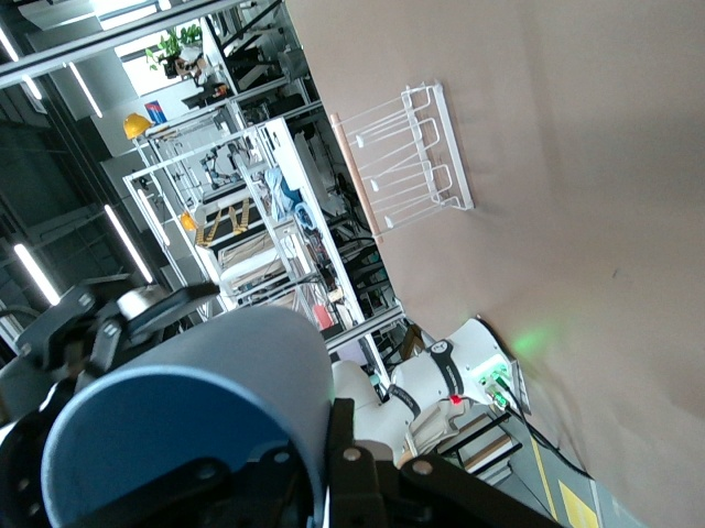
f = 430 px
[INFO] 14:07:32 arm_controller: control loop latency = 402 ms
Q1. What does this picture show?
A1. A tilted view of a workshop or lab, with a gripper holding a blue cylindrical object in front, a tan surface with a white wire rack, a white robot arm and metal shelving behind.

Q2. Is the cup at (188, 418) less than 20 inches from the camera?
A2. Yes.

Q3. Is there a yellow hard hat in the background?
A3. Yes, there is.

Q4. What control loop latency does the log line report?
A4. The log line reports a control loop latency of 402 ms.

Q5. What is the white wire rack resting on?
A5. The tan tabletop.

